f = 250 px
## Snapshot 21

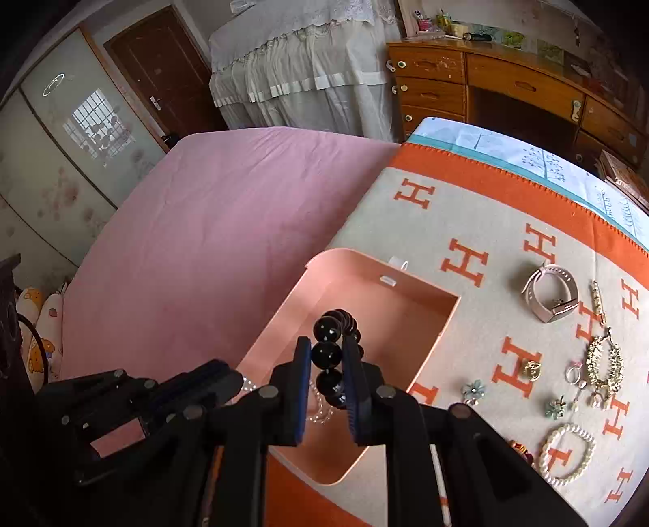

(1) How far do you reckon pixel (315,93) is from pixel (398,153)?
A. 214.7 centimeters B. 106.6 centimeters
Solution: B
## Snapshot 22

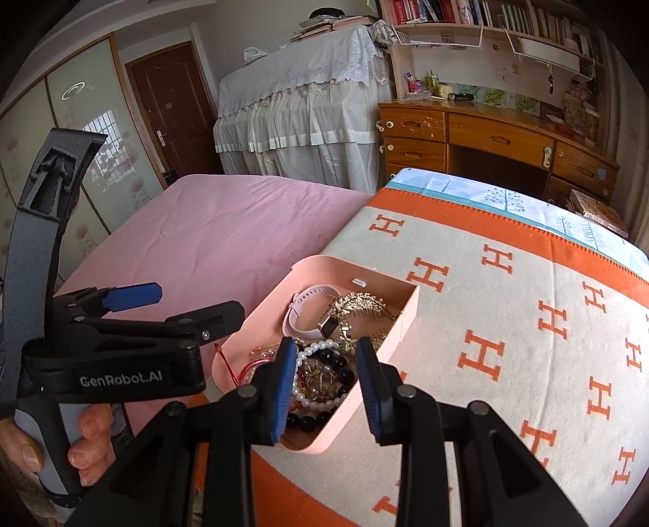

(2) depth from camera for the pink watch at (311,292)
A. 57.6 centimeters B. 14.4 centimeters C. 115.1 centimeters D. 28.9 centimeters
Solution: D
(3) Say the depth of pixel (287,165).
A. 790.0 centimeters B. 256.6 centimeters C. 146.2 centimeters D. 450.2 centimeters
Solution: C
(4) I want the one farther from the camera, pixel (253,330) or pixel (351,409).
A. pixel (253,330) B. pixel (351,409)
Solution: A
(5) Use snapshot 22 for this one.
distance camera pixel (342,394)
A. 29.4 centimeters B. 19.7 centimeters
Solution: B
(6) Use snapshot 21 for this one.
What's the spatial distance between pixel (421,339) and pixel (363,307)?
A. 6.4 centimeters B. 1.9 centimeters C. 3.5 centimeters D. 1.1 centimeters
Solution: A
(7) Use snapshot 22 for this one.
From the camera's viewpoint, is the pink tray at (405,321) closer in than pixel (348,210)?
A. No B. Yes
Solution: B
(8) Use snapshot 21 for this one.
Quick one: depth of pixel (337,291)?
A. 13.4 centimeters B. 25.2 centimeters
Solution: B
